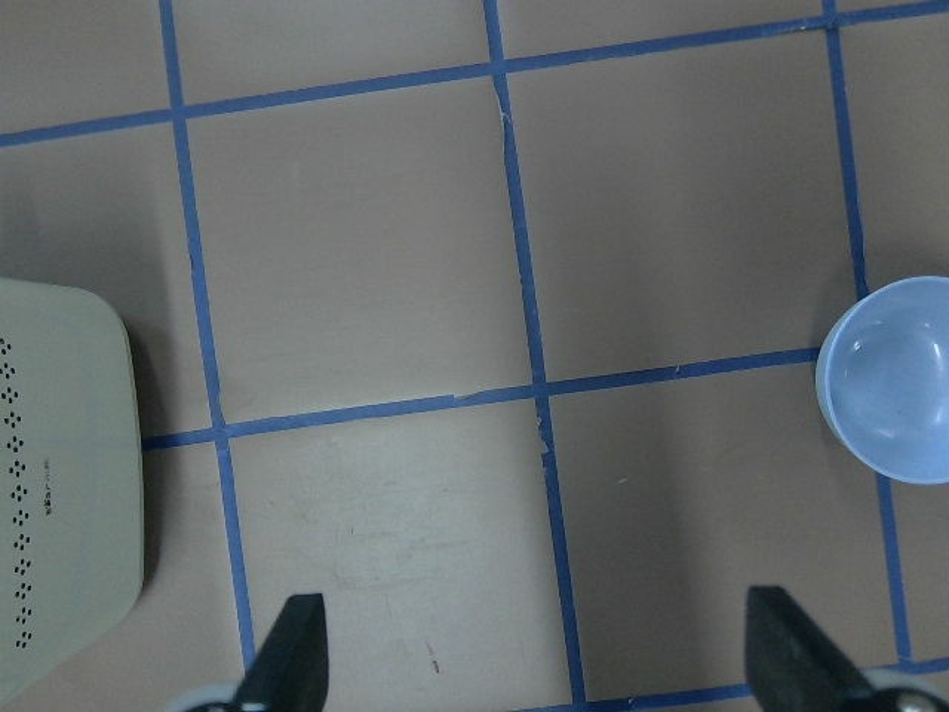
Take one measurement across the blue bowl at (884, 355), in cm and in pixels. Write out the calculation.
Actual span ≈ 12.1 cm
Edge pixels: (882, 288), (882, 472)
Apparent span = 472 − 288 = 184 px
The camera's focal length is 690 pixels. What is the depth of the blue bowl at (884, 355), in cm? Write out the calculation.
Depth = focal length × actual span ÷ apparent span = 690 × 12.1 ÷ 184 = 45.4 cm
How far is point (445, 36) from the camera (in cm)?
50.3
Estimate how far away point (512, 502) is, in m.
0.51
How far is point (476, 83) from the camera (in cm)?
50.3
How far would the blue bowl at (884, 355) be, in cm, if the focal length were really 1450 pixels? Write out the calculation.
Depth = focal length × actual span ÷ apparent span = 1450 × 12.1 ÷ 184 = 95.4 cm
